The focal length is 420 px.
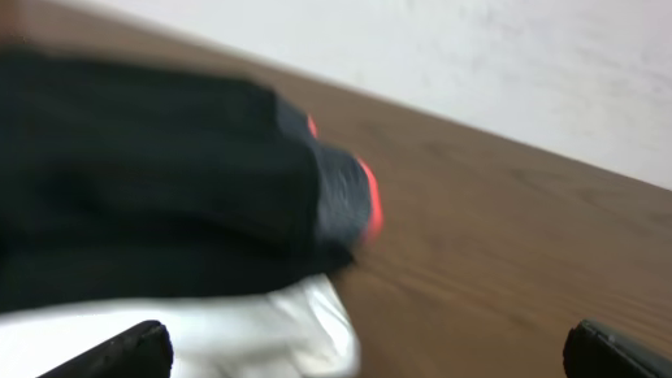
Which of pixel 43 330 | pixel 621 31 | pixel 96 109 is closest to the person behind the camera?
pixel 43 330

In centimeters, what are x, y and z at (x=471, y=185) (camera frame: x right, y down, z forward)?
(15.2, -0.4, 46.2)

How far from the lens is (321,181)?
0.768 feet

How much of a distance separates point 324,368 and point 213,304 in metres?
0.068

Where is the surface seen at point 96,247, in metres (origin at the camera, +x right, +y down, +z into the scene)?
(-0.094, 0.023, 0.173)

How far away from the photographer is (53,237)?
0.166 meters

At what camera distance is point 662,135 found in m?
0.552

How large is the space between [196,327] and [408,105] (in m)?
0.480

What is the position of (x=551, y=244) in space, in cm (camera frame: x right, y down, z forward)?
(21.8, 5.6, 40.7)

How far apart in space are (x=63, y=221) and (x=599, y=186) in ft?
1.947

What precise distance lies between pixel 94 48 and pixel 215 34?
0.499 feet

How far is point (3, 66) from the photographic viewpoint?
0.759 ft

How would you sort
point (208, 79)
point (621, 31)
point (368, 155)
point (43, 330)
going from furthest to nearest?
point (621, 31)
point (368, 155)
point (208, 79)
point (43, 330)

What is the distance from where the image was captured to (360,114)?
1.771ft

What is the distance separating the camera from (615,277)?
38.7cm

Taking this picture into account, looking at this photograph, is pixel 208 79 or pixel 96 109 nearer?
pixel 96 109

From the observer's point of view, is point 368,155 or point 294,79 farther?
point 294,79

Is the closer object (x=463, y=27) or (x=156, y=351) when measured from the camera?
(x=156, y=351)

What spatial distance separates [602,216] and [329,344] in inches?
16.19

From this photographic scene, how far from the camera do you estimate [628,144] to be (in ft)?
1.870

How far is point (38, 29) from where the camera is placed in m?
0.517

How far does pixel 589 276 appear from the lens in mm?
380

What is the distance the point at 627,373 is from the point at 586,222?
1.476 feet
